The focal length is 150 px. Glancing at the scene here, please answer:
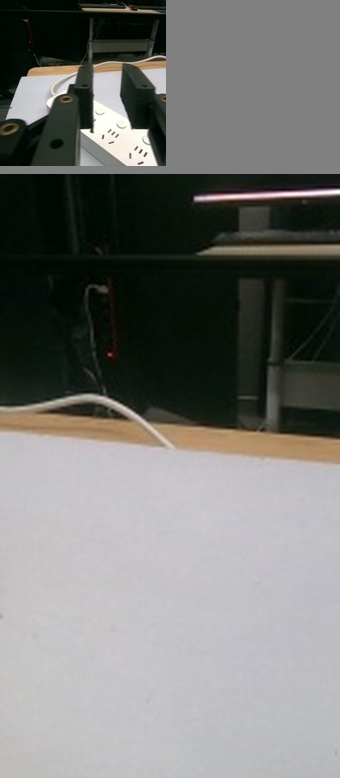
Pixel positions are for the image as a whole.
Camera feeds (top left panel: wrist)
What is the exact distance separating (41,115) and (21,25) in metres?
1.192

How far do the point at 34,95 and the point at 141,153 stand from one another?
25.1cm

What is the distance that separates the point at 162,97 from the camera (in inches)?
2.88

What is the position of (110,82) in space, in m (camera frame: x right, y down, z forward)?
(0.074, -0.003, 0.399)

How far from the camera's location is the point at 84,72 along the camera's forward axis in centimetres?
10.0

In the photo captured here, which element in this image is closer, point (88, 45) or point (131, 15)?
point (131, 15)

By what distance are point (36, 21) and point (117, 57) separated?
1.179 meters

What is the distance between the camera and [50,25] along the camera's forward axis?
1.841 meters

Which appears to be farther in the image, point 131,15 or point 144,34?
point 144,34

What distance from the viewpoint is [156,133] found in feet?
0.242

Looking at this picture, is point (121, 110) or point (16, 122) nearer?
point (16, 122)

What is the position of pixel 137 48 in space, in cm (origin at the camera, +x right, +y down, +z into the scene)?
(69.0, -43.8, 182.3)

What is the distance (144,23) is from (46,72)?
2148 millimetres

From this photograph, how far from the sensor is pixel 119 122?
22.1 centimetres

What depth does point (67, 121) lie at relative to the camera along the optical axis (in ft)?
0.204

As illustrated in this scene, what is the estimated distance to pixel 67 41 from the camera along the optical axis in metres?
1.906

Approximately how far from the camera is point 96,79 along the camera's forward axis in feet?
1.354
